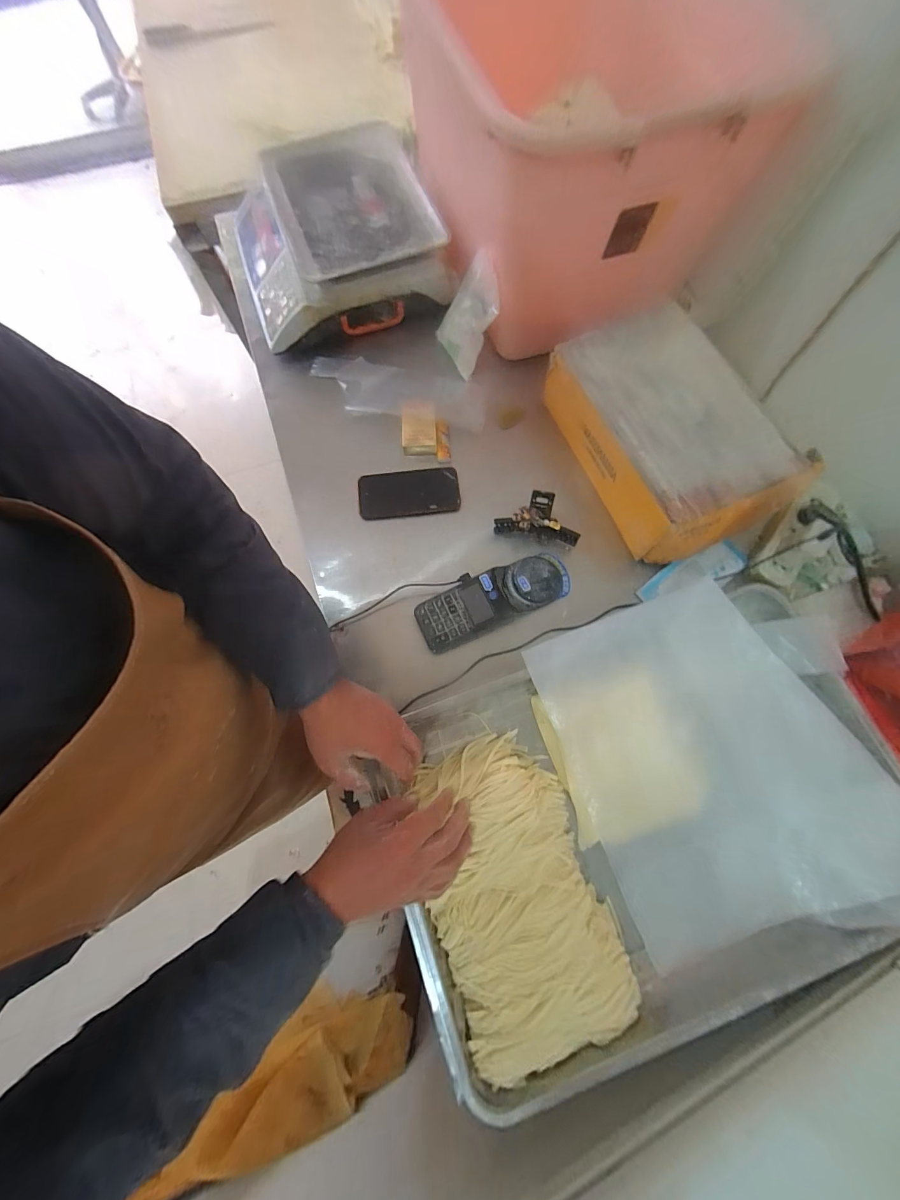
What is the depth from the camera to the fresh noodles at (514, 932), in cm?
43.7
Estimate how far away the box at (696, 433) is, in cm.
56.5
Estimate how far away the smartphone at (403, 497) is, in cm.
59.8
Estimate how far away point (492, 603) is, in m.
0.53
